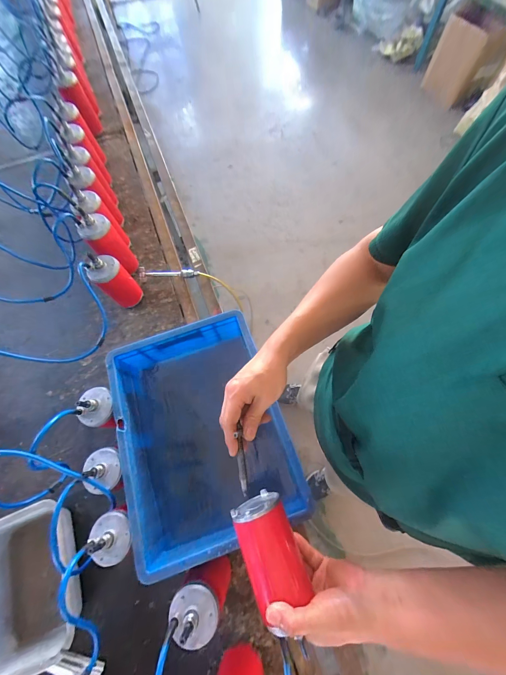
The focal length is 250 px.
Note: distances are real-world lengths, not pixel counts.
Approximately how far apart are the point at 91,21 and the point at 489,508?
206.9cm

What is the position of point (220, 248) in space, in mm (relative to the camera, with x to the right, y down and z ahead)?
(-216, -589, 1687)

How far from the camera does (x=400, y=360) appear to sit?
0.243 meters

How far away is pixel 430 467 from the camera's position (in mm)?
232

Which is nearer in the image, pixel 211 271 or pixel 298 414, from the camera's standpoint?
pixel 298 414

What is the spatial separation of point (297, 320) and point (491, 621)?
38.8 cm

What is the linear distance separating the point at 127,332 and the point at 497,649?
80.1cm

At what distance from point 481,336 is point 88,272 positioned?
0.696 m

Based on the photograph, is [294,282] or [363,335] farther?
[294,282]

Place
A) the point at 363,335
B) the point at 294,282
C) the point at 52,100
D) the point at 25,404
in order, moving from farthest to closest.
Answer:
the point at 294,282
the point at 52,100
the point at 25,404
the point at 363,335

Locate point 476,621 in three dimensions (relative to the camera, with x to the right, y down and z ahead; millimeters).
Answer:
(235, 298, 267)

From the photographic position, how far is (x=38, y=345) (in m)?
0.702

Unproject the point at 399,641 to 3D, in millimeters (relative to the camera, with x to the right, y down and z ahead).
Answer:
(164, 339, 283)

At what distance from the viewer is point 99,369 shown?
665 mm

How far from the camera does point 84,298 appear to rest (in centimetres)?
71.9

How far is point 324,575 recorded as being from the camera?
0.369m

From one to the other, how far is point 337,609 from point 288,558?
78mm

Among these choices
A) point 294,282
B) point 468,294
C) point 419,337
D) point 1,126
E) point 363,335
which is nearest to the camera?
point 468,294

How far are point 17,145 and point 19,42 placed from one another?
41.4 cm

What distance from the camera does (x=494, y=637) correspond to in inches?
10.07

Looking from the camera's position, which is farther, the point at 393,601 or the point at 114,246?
the point at 114,246

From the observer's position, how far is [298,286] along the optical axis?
5.187 feet

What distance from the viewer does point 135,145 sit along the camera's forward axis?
96.0 cm
